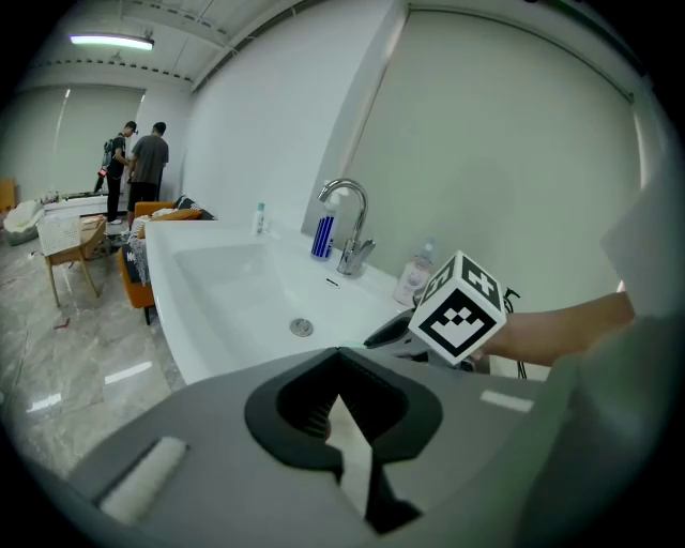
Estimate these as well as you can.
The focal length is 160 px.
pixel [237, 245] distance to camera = 0.46 meters
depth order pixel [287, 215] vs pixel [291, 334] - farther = pixel [287, 215]
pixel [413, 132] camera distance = 0.50 meters
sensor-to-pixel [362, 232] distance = 0.69 meters
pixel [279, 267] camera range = 0.53 meters
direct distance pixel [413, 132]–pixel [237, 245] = 0.80 meters
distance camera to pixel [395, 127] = 0.53 meters
